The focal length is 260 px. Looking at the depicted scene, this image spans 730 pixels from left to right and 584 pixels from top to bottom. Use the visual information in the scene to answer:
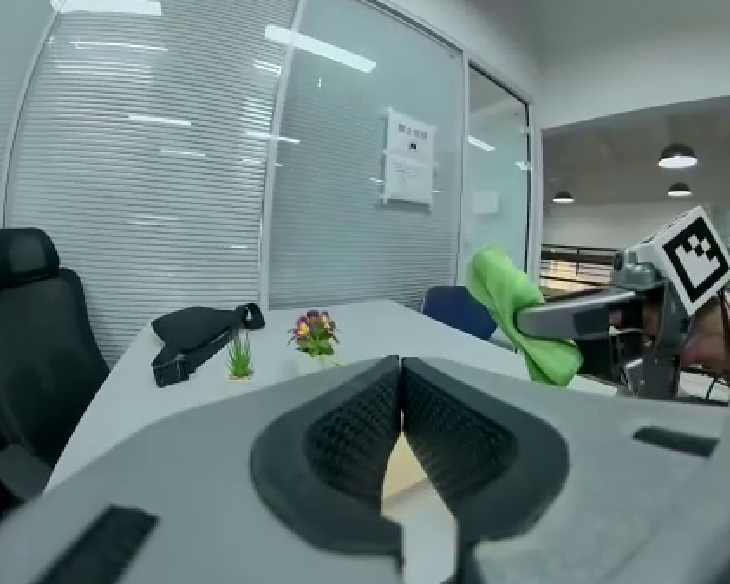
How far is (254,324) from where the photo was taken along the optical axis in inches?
33.82

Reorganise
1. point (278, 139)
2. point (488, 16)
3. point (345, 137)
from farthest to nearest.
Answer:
point (488, 16) > point (345, 137) > point (278, 139)

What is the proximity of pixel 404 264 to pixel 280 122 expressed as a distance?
35.25 inches

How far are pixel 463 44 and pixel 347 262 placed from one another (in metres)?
1.652

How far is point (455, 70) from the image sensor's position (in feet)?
3.936

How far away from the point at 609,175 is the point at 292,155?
4.115 m

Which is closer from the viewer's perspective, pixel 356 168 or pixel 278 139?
pixel 278 139

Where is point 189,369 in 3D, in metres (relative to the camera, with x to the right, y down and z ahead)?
(-0.394, 0.190, 0.553)

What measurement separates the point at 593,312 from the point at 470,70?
6.607 ft

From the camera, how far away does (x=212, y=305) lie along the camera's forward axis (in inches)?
37.80

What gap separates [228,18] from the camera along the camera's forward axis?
0.648 m

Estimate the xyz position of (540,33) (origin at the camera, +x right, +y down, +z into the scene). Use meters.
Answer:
(1.736, -2.495, 1.432)

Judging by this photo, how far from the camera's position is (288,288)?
109.7 centimetres

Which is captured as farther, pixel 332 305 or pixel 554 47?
pixel 554 47

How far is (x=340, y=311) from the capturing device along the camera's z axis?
109.7 centimetres

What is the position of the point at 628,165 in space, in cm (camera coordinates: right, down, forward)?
(353.8, -150.2, 220.0)

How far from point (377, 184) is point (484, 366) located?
2.991 ft

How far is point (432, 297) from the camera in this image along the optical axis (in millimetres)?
1257

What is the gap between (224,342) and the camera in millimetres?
737

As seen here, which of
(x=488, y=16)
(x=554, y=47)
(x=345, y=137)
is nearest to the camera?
(x=345, y=137)

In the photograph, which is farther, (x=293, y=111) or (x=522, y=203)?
(x=522, y=203)

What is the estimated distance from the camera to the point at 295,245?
106.6 centimetres

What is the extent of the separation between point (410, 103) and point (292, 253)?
99.2cm
